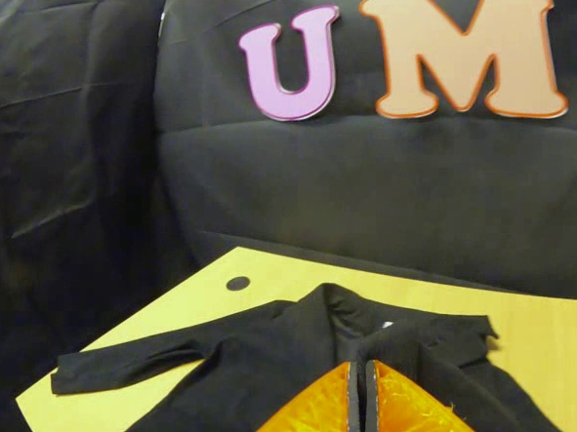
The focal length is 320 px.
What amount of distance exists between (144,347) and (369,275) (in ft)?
1.51

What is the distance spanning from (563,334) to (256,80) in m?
0.87

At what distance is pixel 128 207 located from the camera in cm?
103.6

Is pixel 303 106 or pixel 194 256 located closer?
pixel 303 106

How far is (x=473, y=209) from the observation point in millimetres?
563

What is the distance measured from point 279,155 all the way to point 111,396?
0.69m

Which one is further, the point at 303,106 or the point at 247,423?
the point at 303,106

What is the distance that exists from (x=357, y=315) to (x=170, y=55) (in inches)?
39.96

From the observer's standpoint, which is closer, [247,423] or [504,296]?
[247,423]

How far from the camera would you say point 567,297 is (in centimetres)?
46.9

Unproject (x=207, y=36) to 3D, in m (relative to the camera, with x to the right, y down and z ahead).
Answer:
(-0.258, -0.582, 0.766)

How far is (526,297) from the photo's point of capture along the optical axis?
43.0cm

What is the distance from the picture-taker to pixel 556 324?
343 mm

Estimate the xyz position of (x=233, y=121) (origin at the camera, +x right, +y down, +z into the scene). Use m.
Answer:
(-0.155, -0.291, 0.834)

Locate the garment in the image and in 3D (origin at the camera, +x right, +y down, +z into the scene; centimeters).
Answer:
(243, 362), at (-7.4, 23.6, 42.1)

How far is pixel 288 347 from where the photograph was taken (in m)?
0.43

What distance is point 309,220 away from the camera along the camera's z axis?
32.22 inches

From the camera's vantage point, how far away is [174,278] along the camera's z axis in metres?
1.20
